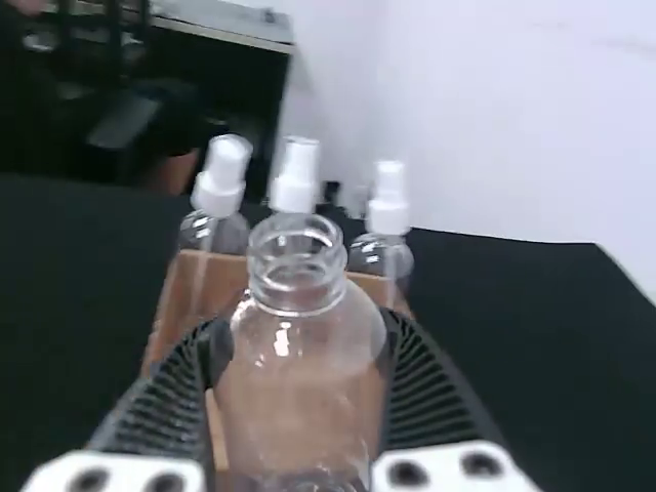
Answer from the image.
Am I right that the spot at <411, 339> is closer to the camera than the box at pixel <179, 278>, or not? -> Yes.
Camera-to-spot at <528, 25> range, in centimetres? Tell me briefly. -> 79.3 centimetres.
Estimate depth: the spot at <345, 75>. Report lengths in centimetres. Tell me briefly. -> Close to 188.5 centimetres.
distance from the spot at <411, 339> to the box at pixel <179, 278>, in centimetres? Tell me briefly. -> Approximately 21.7 centimetres.
